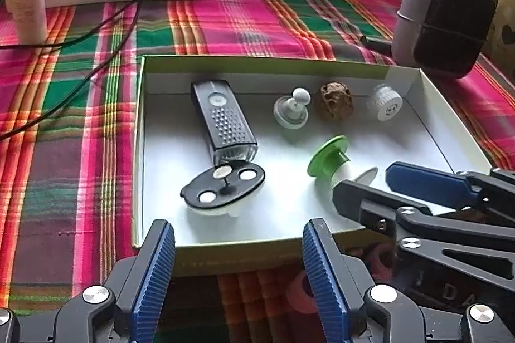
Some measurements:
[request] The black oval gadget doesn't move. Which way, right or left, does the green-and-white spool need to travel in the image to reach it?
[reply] left
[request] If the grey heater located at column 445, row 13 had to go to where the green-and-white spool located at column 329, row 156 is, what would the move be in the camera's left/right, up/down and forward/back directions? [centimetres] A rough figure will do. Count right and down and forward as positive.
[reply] [-16, 14, -8]
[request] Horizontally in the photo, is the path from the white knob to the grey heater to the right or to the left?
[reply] right
